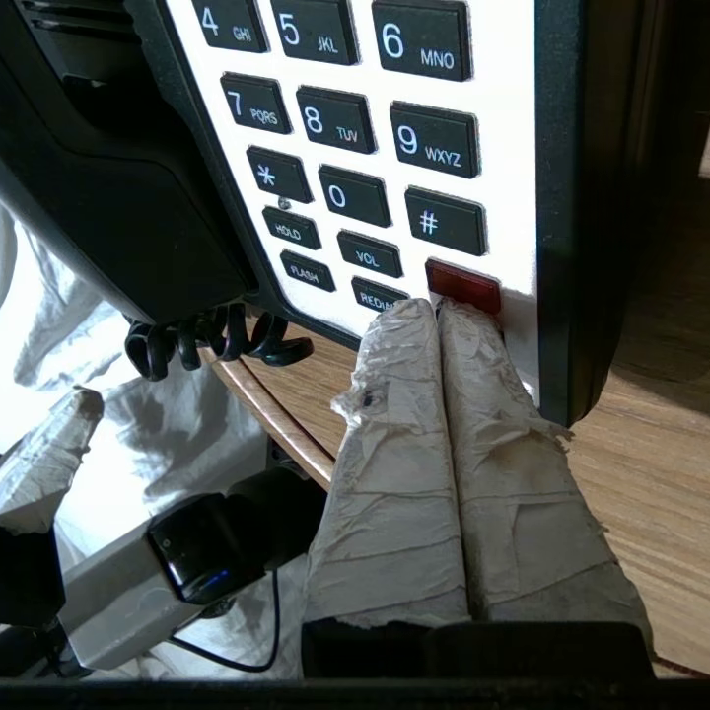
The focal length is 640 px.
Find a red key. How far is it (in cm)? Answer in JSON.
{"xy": [463, 286], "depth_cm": 11.9}
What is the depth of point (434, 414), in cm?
9.0
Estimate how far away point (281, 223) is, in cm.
14.1
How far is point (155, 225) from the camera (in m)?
0.147
